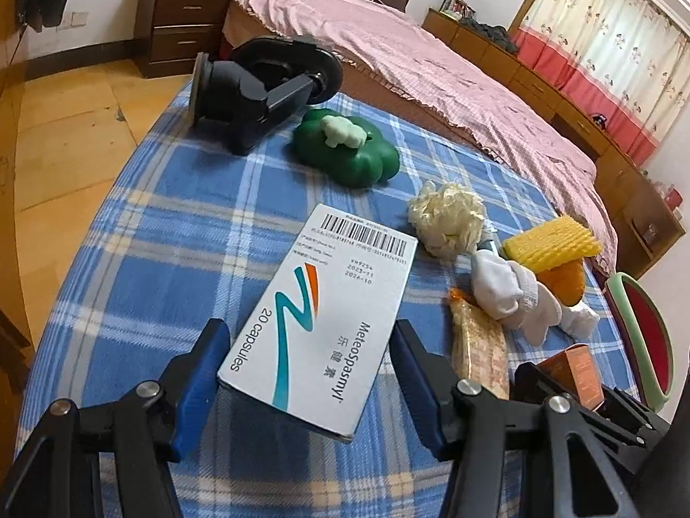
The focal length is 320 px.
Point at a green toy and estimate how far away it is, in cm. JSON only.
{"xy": [356, 168], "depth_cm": 24.1}
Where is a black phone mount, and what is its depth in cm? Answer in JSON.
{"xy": [247, 89], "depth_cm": 20.6}
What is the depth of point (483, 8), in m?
2.534
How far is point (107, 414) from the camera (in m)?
0.063
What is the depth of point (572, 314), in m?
0.221
